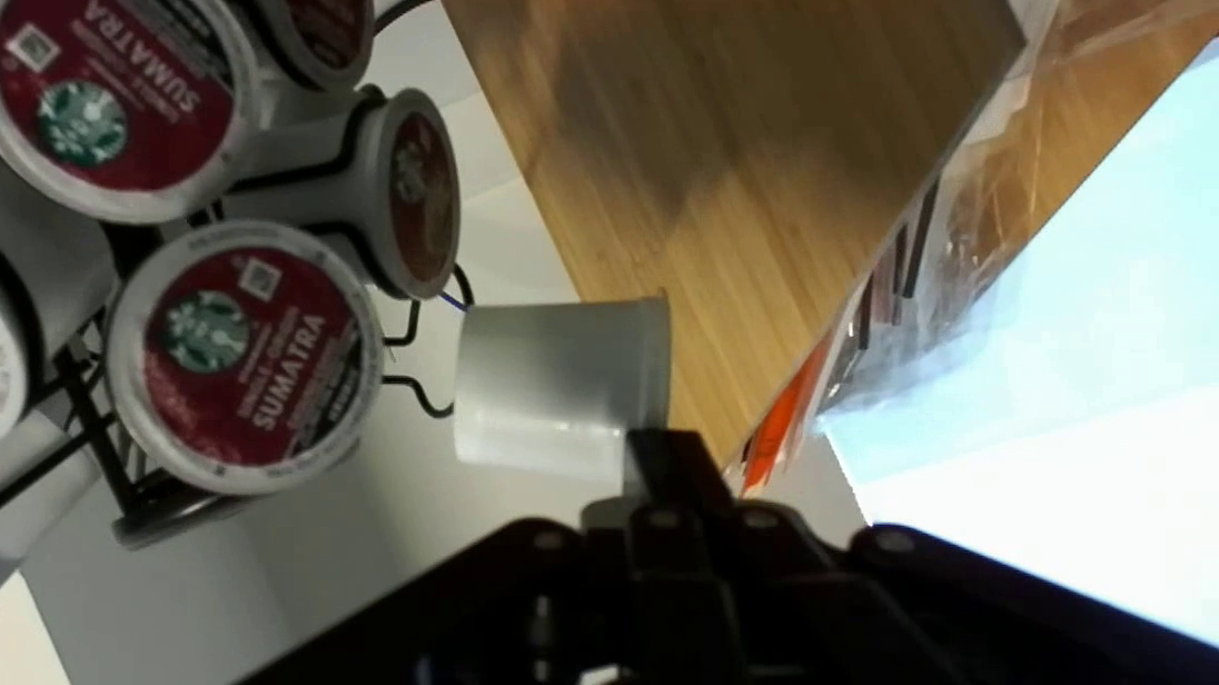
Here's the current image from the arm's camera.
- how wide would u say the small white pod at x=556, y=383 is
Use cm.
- Approximately 4.7 cm
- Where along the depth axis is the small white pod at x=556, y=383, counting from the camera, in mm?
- Approximately 177 mm
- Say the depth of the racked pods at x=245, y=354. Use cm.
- Approximately 15.1 cm
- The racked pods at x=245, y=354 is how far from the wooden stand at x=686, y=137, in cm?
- Approximately 17.1 cm
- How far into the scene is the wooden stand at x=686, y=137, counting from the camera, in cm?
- Approximately 26.3 cm
